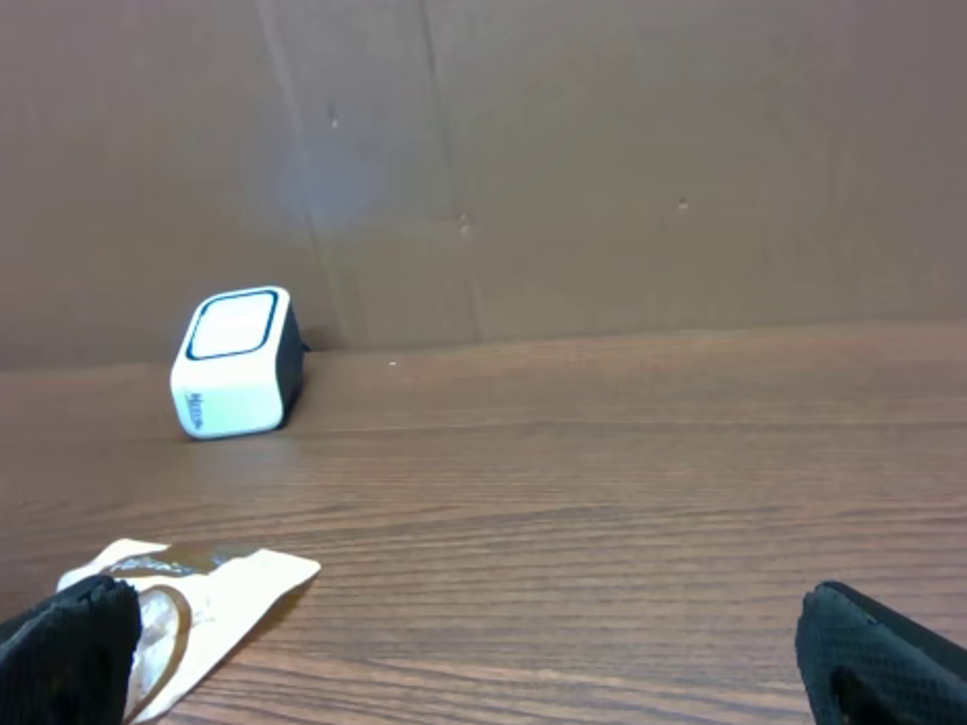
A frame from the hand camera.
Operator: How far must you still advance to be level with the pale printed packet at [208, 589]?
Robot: About 9.0 inches along the axis.
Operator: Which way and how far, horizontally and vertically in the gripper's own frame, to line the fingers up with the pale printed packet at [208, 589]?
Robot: You'd move 6.3 inches left and 8.2 inches down.
